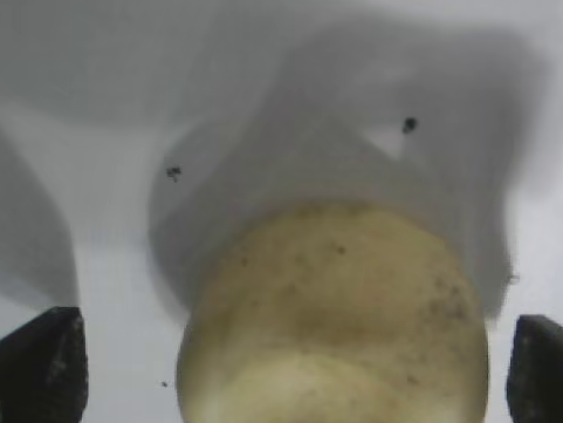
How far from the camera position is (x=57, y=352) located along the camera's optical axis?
4.28 inches

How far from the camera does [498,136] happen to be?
11.0cm

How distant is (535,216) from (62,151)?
0.092 meters

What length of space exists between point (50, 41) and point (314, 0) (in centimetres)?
4.6

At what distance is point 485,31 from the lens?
0.332ft

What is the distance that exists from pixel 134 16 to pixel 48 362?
61 mm

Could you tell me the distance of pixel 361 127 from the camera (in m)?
0.110

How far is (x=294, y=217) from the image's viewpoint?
0.111 m

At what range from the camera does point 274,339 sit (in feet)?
0.310

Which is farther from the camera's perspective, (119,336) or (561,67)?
(119,336)

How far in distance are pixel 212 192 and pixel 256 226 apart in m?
0.011

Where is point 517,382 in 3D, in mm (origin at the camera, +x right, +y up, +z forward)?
(46, -34, 118)

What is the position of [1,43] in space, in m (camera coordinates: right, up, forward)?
(-0.049, 0.029, 0.106)

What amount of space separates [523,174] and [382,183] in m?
0.027

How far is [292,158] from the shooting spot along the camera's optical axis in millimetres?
113

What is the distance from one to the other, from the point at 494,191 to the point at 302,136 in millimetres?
39

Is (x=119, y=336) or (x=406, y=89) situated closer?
(x=406, y=89)

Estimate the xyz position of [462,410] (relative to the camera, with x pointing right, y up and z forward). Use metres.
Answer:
(0.030, -0.033, 0.099)

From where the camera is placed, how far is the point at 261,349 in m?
0.095

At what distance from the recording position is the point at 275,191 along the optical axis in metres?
0.117

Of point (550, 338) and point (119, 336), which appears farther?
point (119, 336)
